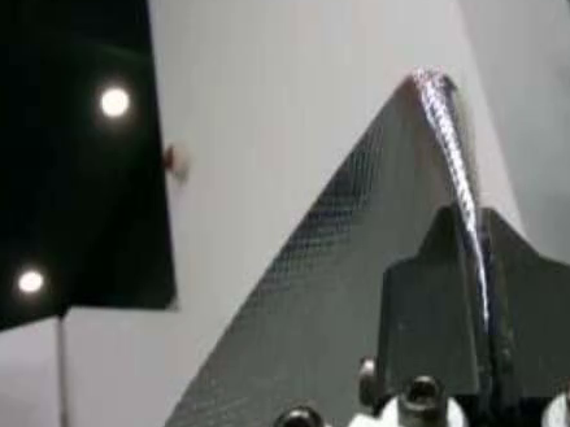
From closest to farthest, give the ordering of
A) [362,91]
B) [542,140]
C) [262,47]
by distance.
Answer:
[542,140] → [362,91] → [262,47]

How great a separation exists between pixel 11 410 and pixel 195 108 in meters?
0.88

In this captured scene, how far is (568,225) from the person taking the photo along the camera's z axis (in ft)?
3.63

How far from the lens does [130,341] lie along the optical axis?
1502 mm

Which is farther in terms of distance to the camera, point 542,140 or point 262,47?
point 262,47

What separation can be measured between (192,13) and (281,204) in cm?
74.3

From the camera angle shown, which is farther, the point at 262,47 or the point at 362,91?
the point at 262,47

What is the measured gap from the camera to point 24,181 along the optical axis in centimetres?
426.8

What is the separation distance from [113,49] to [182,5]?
4.409ft

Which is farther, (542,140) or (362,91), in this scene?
(362,91)

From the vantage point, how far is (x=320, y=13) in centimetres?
157.6

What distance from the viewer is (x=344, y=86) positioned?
1467mm

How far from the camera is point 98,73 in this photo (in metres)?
3.71

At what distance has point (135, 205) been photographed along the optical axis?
445.2cm

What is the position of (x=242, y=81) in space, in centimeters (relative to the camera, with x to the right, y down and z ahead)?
(-11.0, -27.8, 183.5)

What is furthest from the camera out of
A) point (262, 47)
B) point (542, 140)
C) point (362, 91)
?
point (262, 47)

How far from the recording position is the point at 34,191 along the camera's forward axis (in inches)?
172.06

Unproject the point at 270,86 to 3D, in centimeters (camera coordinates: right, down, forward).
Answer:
(-2.9, -25.2, 171.4)

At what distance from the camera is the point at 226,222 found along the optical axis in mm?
1816

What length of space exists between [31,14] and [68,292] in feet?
6.43

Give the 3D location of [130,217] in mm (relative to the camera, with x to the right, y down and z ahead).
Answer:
(-995, 21, 4519)

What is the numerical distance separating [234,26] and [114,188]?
274.3cm

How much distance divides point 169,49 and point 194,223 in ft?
1.69
